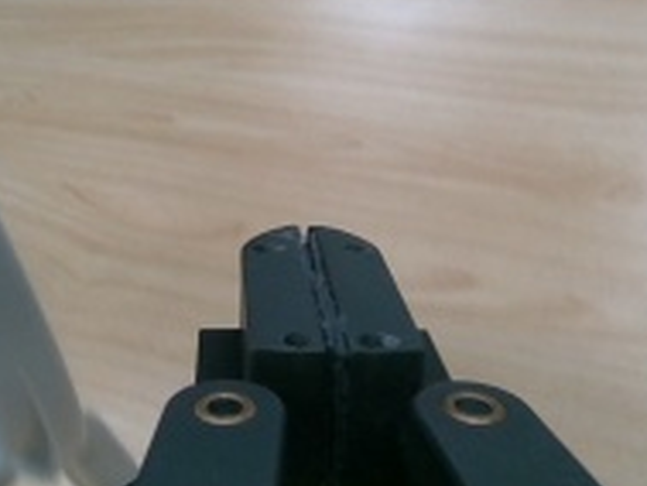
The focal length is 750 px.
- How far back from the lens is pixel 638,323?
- approx. 23.8 centimetres
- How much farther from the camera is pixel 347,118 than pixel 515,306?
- approx. 9.2 centimetres
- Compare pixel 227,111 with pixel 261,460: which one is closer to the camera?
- pixel 261,460
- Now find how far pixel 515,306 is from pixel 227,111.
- approx. 17.7 centimetres
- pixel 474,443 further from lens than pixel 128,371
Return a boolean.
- false
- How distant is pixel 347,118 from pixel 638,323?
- approx. 15.7 centimetres
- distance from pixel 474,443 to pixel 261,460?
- approx. 2.0 centimetres
